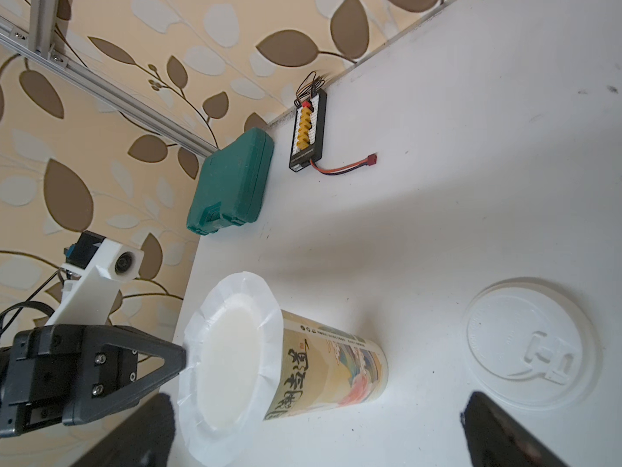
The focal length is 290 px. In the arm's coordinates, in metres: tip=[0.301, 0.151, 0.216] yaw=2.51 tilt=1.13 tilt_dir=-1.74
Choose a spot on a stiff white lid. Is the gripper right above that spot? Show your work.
Stiff white lid: pixel (530, 341)
Spot straight below the gripper: (496, 412)
Error right in the image: about 0.036 m
Error up in the image: about 0.046 m
Image right, in the arm's axes = (cos(yaw), sin(yaw)) = (cos(2.51), sin(2.51)) = (-0.807, 0.590)
Image up, in the arm's axes = (-sin(yaw), cos(yaw)) = (-0.590, -0.807)
Move = error right * image right + error up * image up = 0.036 * (-0.807, 0.590) + 0.046 * (-0.590, -0.807) = (-0.056, -0.016) m
Goal = tip + move = (0.301, 0.151) + (-0.056, -0.016) = (0.245, 0.135) m
Distance to move = sqrt((-0.056)^2 + (-0.016)^2) = 0.058 m
Lined up (within 0.02 m)? 0.058 >= 0.02, so no
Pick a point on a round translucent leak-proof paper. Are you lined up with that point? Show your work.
Round translucent leak-proof paper: pixel (228, 363)
Spot straight below the gripper: (496, 412)
Error right in the image: about -0.122 m
Error up in the image: about 0.028 m
Image right, in the arm's axes = (cos(yaw), sin(yaw)) = (cos(2.51), sin(2.51)) = (-0.807, 0.590)
Image up, in the arm's axes = (-sin(yaw), cos(yaw)) = (-0.590, -0.807)
Move = error right * image right + error up * image up = -0.122 * (-0.807, 0.590) + 0.028 * (-0.590, -0.807) = (0.082, -0.095) m
Goal = tip + move = (0.301, 0.151) + (0.082, -0.095) = (0.383, 0.056) m
Distance to move = sqrt(0.082^2 + (-0.095)^2) = 0.125 m
Lined up (within 0.02 m)? 0.125 >= 0.02, so no
